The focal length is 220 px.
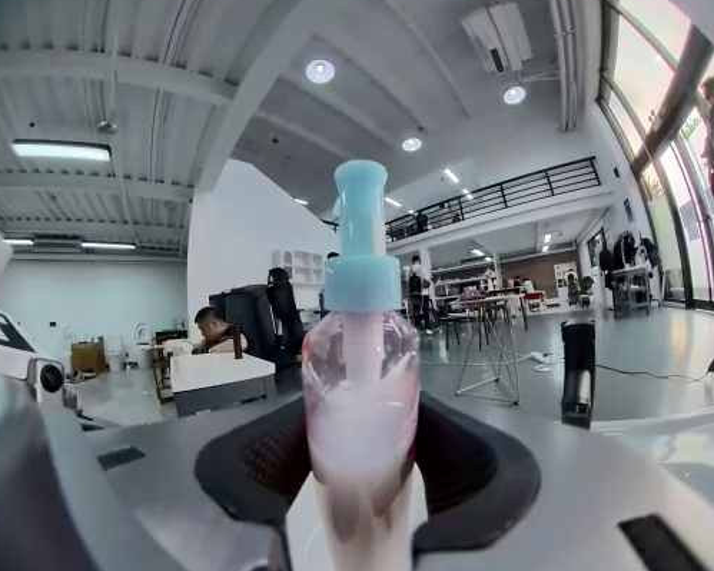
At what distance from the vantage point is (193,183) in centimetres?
255.3

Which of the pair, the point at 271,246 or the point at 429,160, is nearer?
the point at 271,246

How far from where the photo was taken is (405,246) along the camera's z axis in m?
6.65

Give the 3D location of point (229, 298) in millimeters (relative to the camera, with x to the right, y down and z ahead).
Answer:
(-1520, 151, 2398)

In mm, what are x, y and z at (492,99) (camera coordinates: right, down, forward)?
(3485, -4920, 4017)

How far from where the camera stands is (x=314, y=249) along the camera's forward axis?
14.826ft

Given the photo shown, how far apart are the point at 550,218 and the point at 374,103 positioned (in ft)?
17.96

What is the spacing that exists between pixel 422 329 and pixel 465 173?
5067 mm

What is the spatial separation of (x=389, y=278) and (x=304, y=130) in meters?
7.31

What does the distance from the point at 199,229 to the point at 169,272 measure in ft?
10.24

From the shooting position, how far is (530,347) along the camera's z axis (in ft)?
6.52

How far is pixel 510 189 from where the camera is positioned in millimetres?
4867

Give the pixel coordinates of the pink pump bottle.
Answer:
[359,455]

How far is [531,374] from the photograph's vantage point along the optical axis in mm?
1320

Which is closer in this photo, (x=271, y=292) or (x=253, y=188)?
(x=271, y=292)

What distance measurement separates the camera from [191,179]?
2.44 meters

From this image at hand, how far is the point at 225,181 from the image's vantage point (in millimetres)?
3187

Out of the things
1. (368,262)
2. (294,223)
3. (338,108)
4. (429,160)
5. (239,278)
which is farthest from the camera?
(429,160)
